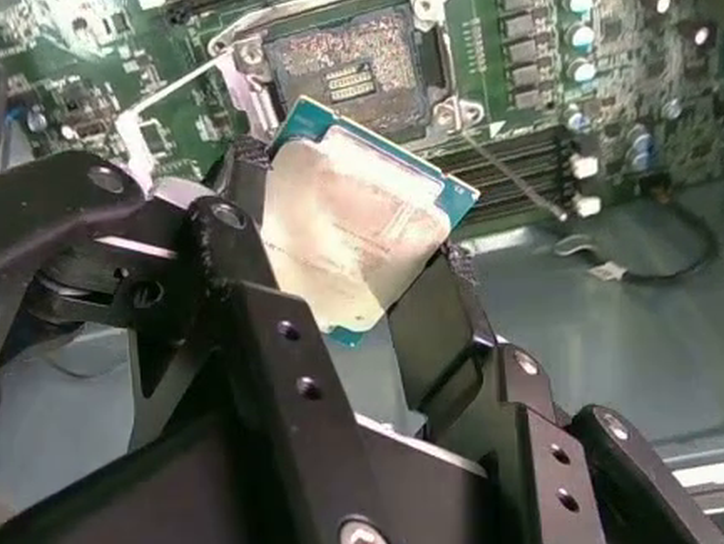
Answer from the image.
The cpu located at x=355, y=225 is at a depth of fourteen centimetres.
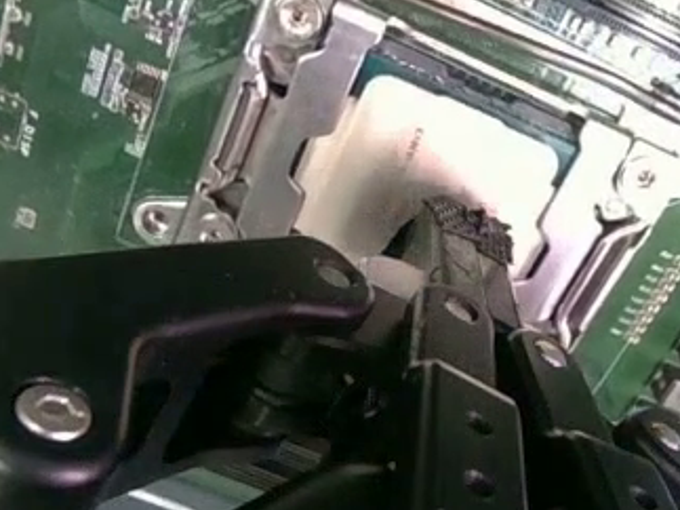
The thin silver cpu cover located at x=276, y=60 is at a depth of fifteen centimetres.
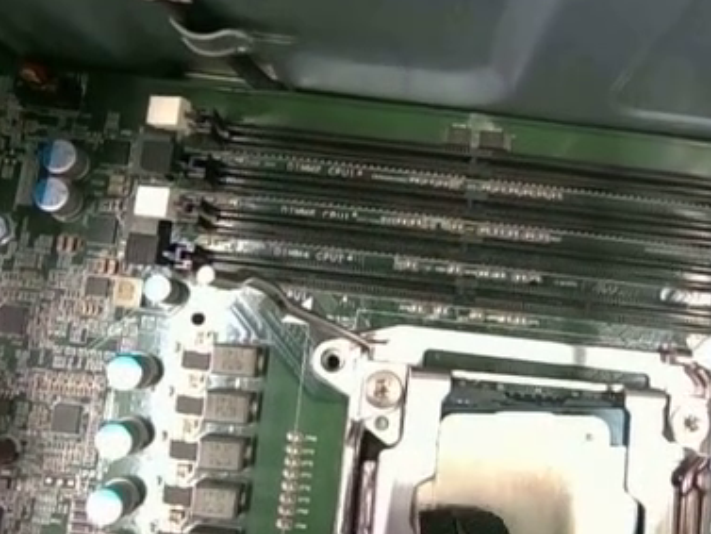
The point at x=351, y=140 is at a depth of eighteen centimetres.
